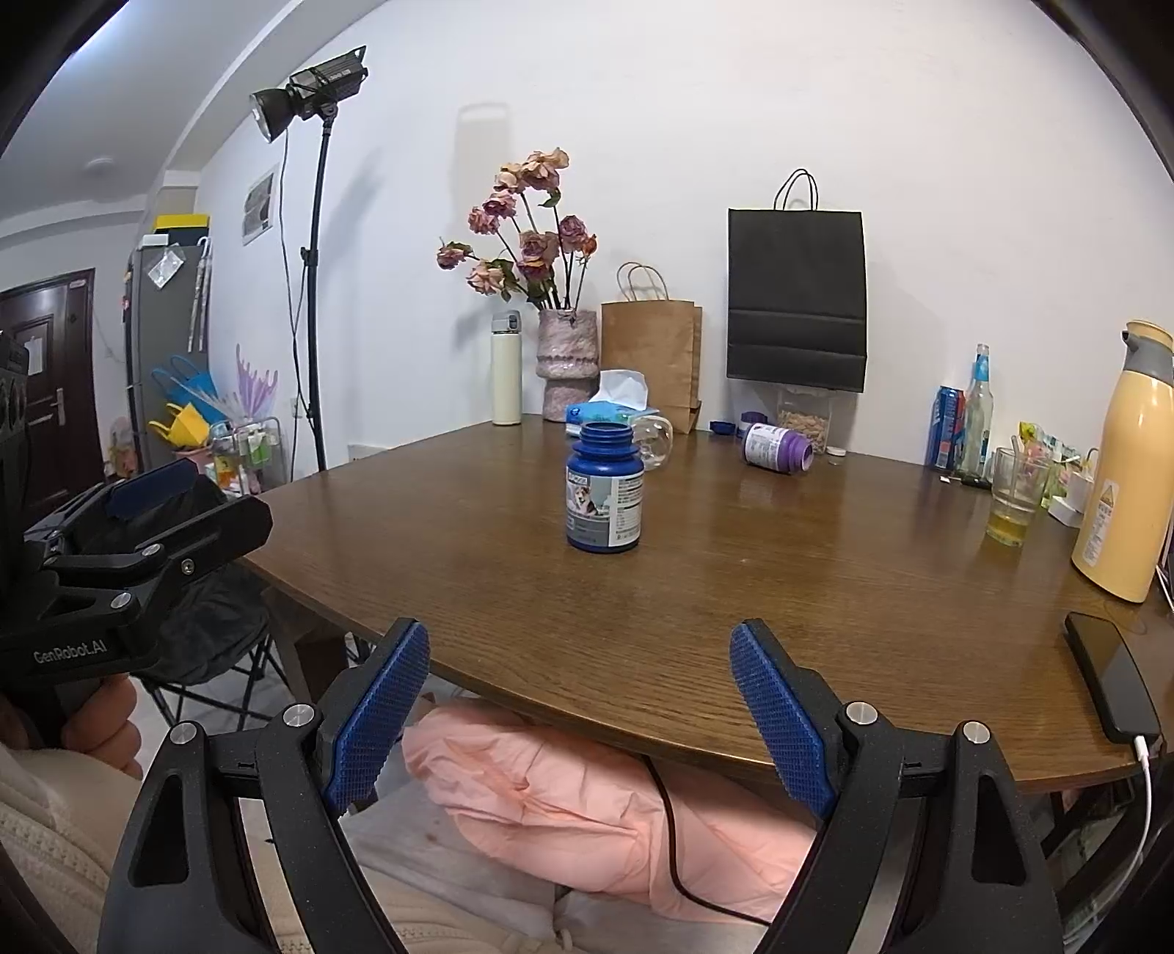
Operator: Swinging the camera to the right, is the purple bottle at column 776, row 448 lost from view later or earlier than the middle of the current shot?
Robot: later
Operator: Would the purple bottle at column 776, row 448 need a longer hook than the blue jar to pull it in to the camera?
Robot: yes
Operator: If the gripper traveled in a straight line from the camera to each object, which trip would be shorter, the purple bottle at column 776, row 448 or the blue jar?
Robot: the blue jar
